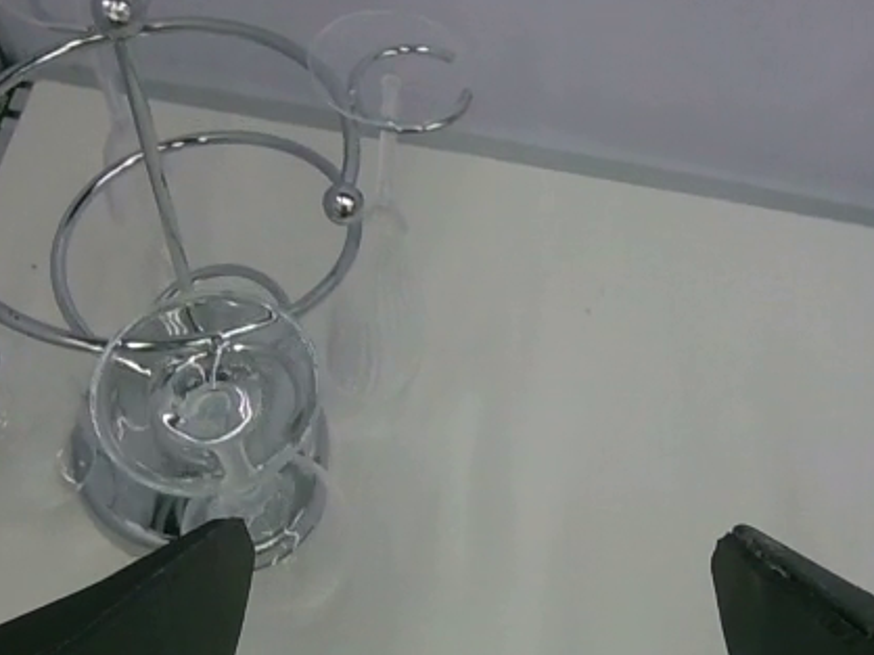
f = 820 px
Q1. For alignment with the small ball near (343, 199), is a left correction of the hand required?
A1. Yep

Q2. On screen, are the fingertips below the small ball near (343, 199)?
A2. Yep

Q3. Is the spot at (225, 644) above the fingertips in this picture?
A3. Nope

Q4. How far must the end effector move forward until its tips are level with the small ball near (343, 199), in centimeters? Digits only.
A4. 15.3

